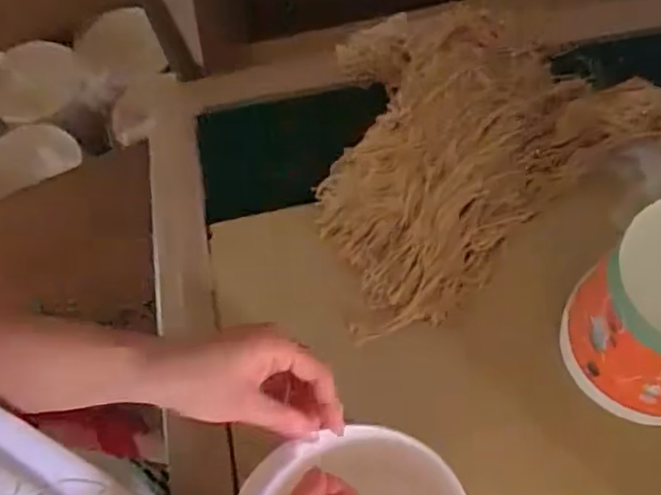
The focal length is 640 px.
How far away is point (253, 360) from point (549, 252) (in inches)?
12.97

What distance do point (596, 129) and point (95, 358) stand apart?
1.638ft

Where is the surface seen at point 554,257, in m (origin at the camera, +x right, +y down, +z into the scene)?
(0.214, 0.008, 0.592)

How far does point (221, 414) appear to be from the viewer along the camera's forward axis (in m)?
0.395

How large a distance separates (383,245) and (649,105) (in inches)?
11.81

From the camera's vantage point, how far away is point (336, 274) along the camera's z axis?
0.638 meters

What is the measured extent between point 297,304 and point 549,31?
1.414 ft

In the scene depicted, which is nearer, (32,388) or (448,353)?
(32,388)

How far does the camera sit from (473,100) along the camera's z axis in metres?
0.641

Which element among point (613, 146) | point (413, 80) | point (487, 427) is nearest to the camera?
point (487, 427)

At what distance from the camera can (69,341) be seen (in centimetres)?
40.3

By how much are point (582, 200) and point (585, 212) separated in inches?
0.56

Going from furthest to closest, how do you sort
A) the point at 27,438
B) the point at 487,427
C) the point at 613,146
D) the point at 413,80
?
the point at 413,80, the point at 613,146, the point at 487,427, the point at 27,438

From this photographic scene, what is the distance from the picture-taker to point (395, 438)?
44.2 cm

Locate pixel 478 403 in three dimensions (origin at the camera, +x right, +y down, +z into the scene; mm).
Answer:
(138, 144, 573)

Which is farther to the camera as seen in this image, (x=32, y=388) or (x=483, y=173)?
(x=483, y=173)

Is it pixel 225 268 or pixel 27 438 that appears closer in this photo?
pixel 27 438

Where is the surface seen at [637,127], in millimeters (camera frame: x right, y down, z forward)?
(304, -120, 613)

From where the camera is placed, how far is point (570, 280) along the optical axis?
57.8cm

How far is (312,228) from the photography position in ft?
2.168

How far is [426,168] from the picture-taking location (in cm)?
63.2

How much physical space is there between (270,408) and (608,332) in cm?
26.4

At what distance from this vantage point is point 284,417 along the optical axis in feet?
1.324
